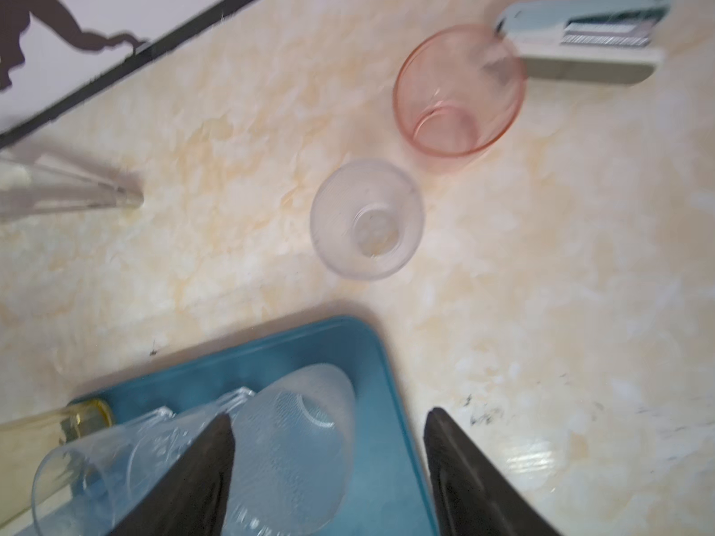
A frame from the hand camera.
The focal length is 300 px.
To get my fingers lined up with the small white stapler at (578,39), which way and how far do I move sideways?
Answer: right by 17 cm
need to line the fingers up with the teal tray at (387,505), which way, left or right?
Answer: right
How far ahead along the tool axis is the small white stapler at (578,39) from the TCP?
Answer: approximately 19 cm
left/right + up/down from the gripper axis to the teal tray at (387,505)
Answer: right by 5 cm, down by 20 cm
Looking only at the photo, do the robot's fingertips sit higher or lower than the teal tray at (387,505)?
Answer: higher
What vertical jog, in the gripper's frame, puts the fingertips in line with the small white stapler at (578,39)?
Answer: up by 12 cm
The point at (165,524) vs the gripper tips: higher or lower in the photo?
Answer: lower
